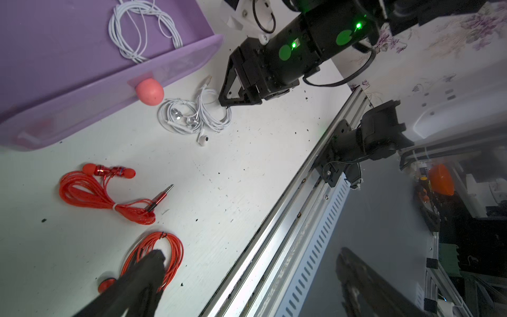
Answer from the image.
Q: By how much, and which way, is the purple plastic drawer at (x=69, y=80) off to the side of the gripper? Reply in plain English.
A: Maybe 160 millimeters to the left.
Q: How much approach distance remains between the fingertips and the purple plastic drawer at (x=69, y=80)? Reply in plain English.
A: Close to 106 millimeters.
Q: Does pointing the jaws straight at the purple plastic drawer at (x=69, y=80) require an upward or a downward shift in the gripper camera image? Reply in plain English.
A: Up, as the camera sees it.
